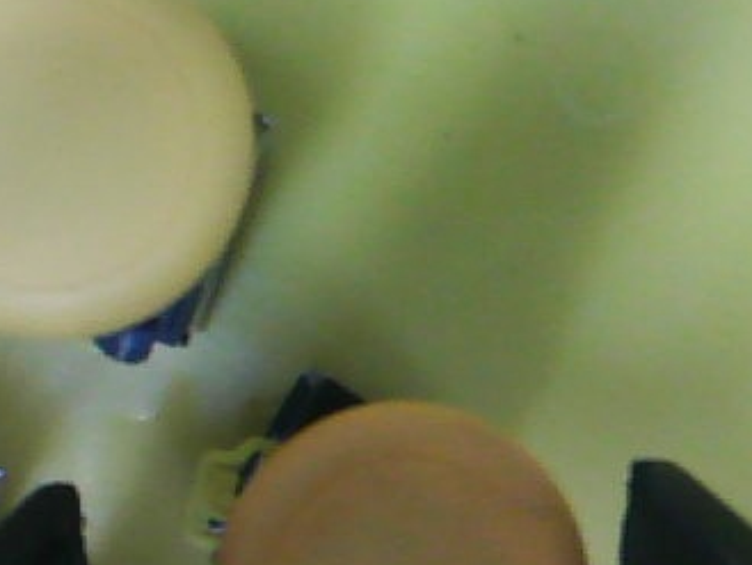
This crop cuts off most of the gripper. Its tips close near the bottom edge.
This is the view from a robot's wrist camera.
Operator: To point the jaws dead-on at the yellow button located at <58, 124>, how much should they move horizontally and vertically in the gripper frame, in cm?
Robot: Left 3.1 cm / up 4.4 cm
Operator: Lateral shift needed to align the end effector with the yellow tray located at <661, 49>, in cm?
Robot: Right 5.0 cm
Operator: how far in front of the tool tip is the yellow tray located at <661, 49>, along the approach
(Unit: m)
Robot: 0.096 m
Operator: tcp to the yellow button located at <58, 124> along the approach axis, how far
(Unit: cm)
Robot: 1.0 cm
